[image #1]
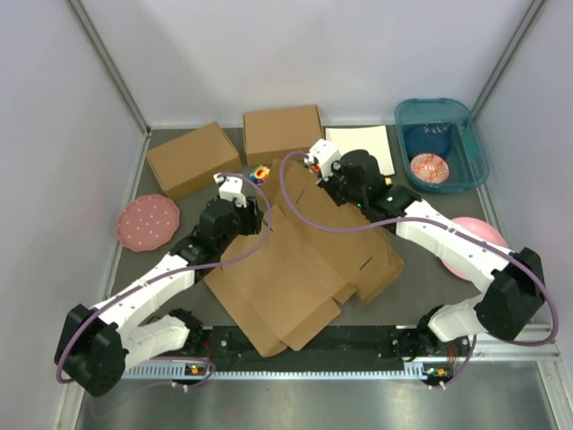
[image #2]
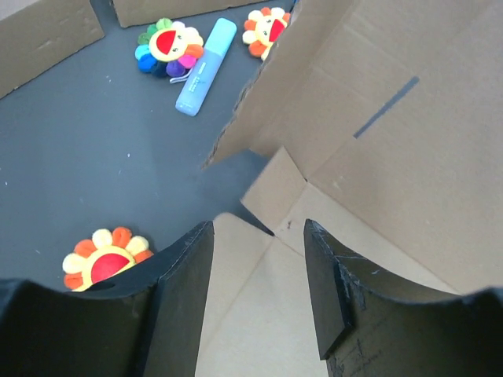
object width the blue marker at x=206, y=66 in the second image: 0.022 m.
